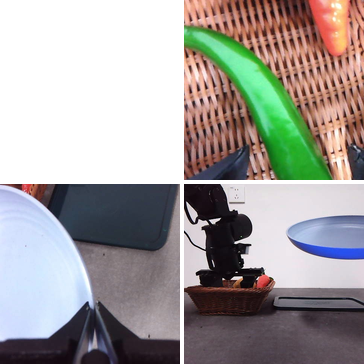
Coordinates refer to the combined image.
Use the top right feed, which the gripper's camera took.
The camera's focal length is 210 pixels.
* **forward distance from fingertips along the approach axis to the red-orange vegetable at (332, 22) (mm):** 22
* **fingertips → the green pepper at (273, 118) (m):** 0.033
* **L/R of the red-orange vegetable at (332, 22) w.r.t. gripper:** right
